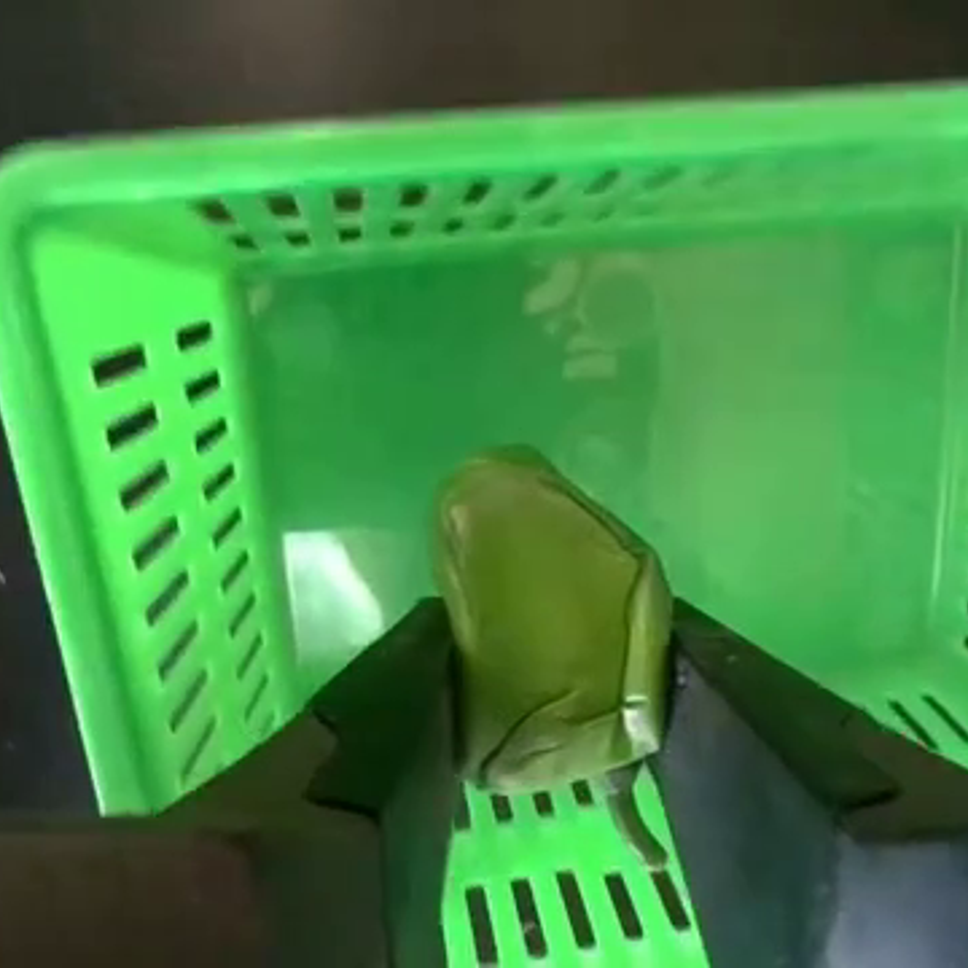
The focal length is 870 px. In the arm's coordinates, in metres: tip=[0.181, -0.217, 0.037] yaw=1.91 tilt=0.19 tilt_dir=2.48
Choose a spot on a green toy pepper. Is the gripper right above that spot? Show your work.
Green toy pepper: at (549, 574)
Spot straight below the gripper: (562, 643)
Gap right in the image ≈ -0.005 m
Gap up in the image ≈ 0.015 m
Image right, in the arm's axes = (cos(yaw), sin(yaw)) = (cos(1.91), sin(1.91)) = (-0.333, 0.943)
Image up, in the arm's axes = (-sin(yaw), cos(yaw)) = (-0.943, -0.333)
Move = gap right × image right + gap up × image up = -0.005 × (-0.333, 0.943) + 0.015 × (-0.943, -0.333) = (-0.012, -0.010) m
Goal = tip + move = (0.181, -0.217) + (-0.012, -0.010) = (0.169, -0.227) m
Distance to move = √((-0.012)² + (-0.010)²) = 0.016 m
Lined up (within 0.02 m)? 0.016 < 0.02, so yes
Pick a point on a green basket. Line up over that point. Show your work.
Green basket: at (902, 332)
Spot straight below the gripper: (562, 643)
Gap right in the image ≈ 0.071 m
Gap up in the image ≈ 0.034 m
Image right, in the arm's axes = (cos(yaw), sin(yaw)) = (cos(1.91), sin(1.91)) = (-0.333, 0.943)
Image up, in the arm's axes = (-sin(yaw), cos(yaw)) = (-0.943, -0.333)
Move = gap right × image right + gap up × image up = 0.071 × (-0.333, 0.943) + 0.034 × (-0.943, -0.333) = (-0.056, 0.056) m
Goal = tip + move = (0.181, -0.217) + (-0.056, 0.056) = (0.125, -0.161) m
Distance to move = √((-0.056)² + 0.056²) = 0.079 m
Lined up before the move (within 0.02 m)? 0.079 ≥ 0.02, so no
